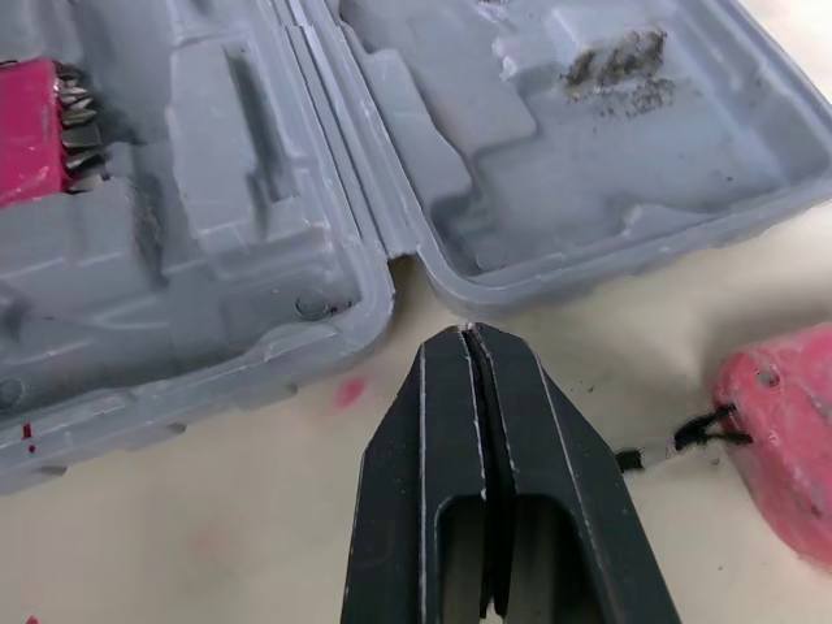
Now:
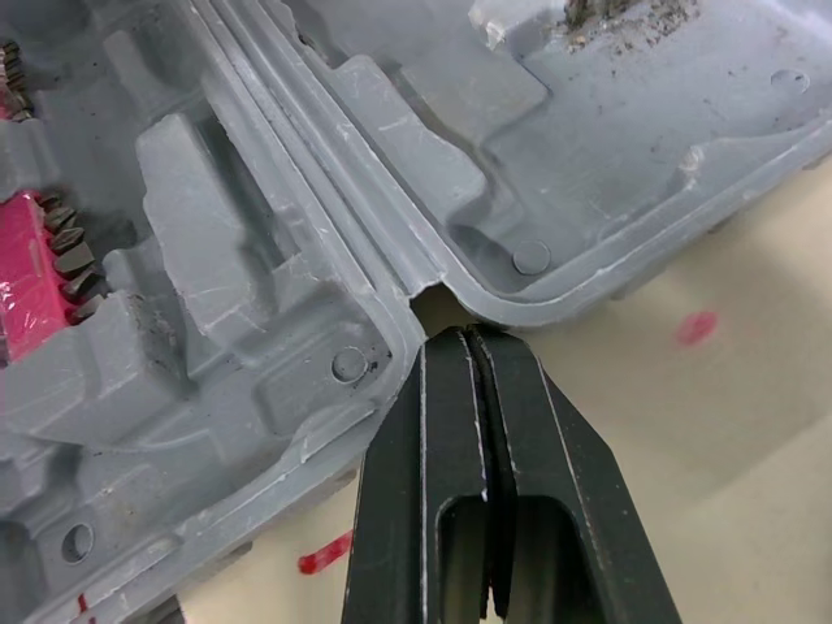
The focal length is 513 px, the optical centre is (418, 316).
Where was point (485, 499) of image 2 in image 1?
on the gripper
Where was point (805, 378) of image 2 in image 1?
hidden
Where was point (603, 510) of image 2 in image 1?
on the gripper
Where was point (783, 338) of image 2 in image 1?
hidden
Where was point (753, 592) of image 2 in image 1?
out of view
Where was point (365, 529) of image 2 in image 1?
on the gripper
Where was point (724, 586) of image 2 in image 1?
out of view
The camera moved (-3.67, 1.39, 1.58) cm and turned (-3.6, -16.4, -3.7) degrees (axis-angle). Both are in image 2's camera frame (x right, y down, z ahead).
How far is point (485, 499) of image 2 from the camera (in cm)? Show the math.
Same point in image 1: it moves with the camera, so can't triangulate
Depth by eye ≈ 5.7 cm
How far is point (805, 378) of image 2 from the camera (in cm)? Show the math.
Same point in image 1: hidden, so can't triangulate
Depth by eye ≈ 10.8 cm
